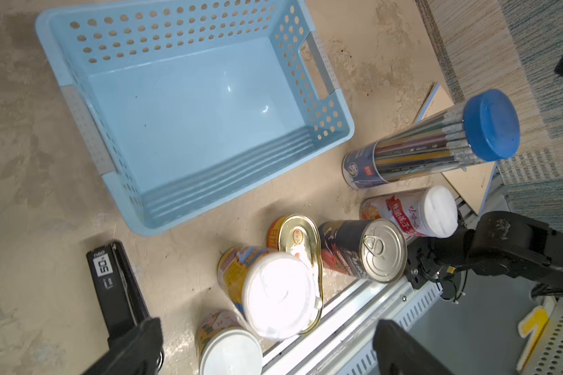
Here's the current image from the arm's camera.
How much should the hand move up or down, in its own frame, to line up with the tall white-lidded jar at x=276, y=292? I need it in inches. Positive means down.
2.5
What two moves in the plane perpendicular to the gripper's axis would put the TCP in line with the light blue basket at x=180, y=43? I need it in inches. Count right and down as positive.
(-4.6, -4.9)
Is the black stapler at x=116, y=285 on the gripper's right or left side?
left
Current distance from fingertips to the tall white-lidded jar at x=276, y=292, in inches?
3.9
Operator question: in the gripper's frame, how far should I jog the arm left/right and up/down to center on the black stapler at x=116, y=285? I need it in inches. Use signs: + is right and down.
(-6.2, 3.5)
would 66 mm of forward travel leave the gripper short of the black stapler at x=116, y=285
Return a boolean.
True
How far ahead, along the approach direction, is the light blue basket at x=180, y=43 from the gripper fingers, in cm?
29.1
